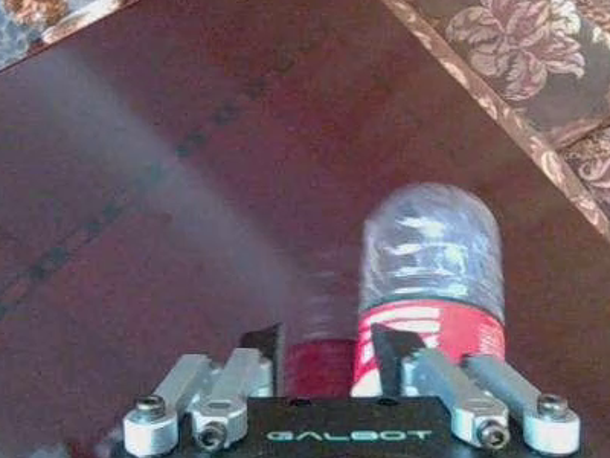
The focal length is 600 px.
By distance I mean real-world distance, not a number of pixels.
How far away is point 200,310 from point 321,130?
5.32 inches

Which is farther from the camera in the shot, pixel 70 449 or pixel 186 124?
pixel 186 124

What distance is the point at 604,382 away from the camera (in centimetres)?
38.7

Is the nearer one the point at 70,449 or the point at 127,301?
the point at 70,449

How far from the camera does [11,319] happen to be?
21.4 cm

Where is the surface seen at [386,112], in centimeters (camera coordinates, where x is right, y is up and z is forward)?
(5.2, 7.4, 38.0)

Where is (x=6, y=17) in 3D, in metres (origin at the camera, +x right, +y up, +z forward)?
(-0.614, 0.435, 1.208)

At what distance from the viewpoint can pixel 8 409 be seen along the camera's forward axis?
20.3 centimetres

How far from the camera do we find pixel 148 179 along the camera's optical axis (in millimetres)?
267

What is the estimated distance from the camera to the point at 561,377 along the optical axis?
0.365 meters

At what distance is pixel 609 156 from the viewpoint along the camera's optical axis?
4.327 ft

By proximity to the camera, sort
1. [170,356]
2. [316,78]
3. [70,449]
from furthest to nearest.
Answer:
[316,78] → [170,356] → [70,449]

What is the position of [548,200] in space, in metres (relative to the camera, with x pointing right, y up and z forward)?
(0.180, 0.021, 0.444)

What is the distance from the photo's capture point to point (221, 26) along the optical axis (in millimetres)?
331

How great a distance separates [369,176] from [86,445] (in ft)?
0.673

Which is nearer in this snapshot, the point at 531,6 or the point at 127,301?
the point at 127,301

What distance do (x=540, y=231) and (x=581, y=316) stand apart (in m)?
0.063

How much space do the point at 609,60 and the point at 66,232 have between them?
132.0 centimetres

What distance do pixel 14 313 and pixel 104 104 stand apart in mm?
104

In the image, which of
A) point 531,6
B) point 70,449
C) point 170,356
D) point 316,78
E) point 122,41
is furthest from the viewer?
point 531,6

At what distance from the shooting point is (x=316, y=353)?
0.905 ft

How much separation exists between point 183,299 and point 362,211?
0.120m

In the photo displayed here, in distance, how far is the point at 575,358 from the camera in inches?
14.99
